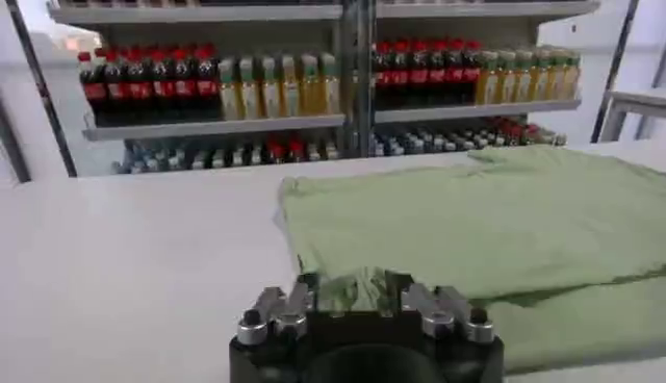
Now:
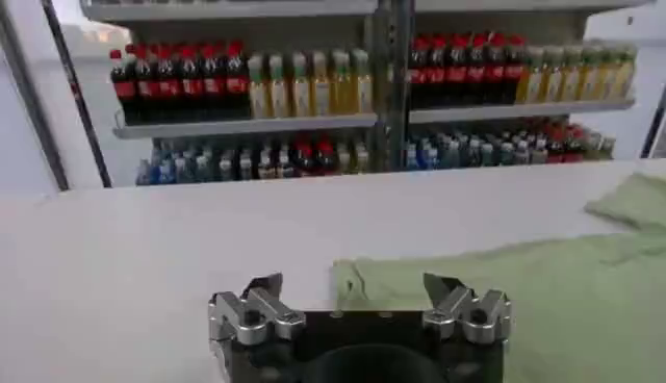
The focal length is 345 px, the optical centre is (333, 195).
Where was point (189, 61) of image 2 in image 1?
[160, 64]
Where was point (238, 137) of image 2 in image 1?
[211, 139]
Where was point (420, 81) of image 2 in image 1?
[385, 83]
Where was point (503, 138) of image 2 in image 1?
[465, 137]
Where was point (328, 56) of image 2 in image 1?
[296, 59]
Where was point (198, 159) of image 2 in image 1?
[170, 160]
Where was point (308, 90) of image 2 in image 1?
[278, 91]
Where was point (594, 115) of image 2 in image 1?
[546, 114]
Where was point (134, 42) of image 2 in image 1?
[104, 45]
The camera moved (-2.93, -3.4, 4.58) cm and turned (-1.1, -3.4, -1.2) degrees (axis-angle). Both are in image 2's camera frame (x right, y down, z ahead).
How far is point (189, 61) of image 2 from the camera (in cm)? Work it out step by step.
In image 1: (160, 64)
Lens distortion: small
Without the rotation = (160, 64) rotated by (1.1, 3.4, 1.2) degrees = (186, 57)
Shift in y = 57 - 61 = -4 px, too small to triangulate
Depth ≈ 109.5 cm
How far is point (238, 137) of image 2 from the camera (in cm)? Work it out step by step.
In image 1: (211, 139)
Lens distortion: small
Without the rotation = (211, 139) rotated by (1.1, 3.4, 1.2) degrees = (234, 131)
Shift in y = 131 - 137 = -6 px, too small to triangulate
Depth ≈ 141.7 cm
